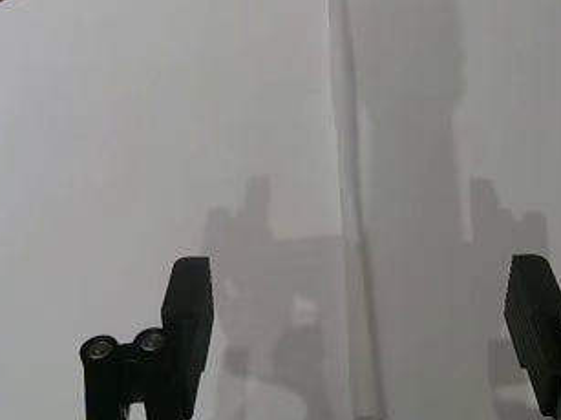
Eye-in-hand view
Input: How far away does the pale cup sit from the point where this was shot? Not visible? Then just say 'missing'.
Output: missing
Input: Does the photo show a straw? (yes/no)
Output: Yes
